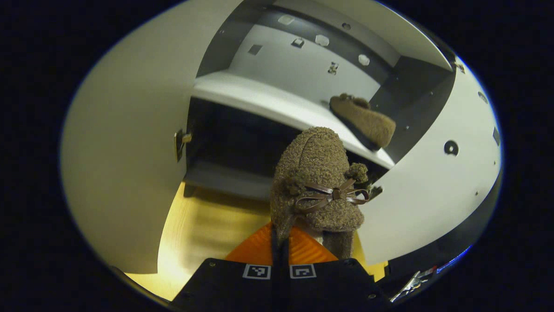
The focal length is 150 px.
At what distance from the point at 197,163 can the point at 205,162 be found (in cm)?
1.7

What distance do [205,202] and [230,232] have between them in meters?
0.105

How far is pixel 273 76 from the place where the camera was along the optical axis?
0.350m

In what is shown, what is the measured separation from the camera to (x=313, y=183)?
0.123 metres

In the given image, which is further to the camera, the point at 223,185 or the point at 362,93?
the point at 362,93

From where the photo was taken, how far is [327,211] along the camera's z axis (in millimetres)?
109

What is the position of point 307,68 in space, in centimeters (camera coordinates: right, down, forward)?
(8.0, -26.9, 33.3)

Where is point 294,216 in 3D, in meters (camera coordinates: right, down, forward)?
(0.015, 0.059, 0.119)

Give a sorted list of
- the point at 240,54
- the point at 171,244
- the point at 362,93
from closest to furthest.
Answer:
the point at 171,244, the point at 240,54, the point at 362,93

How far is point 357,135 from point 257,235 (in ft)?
0.850

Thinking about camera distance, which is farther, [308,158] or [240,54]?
[240,54]

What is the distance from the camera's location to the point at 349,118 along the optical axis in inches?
11.28

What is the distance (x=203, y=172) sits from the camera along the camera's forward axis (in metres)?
0.256

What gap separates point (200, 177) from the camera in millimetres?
246

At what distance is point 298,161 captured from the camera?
137mm

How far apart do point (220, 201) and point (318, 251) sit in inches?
12.75

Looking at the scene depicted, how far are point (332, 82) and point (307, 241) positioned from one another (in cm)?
43.5

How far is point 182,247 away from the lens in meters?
0.215

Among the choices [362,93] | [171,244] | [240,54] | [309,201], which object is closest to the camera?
[309,201]

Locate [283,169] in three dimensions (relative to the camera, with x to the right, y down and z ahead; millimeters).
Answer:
(6, 14, 139)

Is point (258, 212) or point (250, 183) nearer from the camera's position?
point (250, 183)

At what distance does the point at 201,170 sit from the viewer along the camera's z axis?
25.7cm

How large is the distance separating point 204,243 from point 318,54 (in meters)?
0.596
